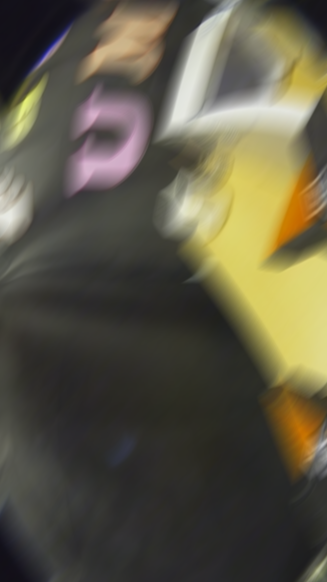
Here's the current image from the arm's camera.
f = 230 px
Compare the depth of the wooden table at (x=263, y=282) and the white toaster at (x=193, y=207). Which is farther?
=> the white toaster
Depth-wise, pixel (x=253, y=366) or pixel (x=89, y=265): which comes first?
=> pixel (x=253, y=366)
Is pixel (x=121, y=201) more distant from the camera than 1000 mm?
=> no
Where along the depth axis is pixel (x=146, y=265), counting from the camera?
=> 851 mm
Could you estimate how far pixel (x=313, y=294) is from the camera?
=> 303 mm
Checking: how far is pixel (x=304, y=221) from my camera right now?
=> 88 mm
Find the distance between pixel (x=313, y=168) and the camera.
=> 64 mm
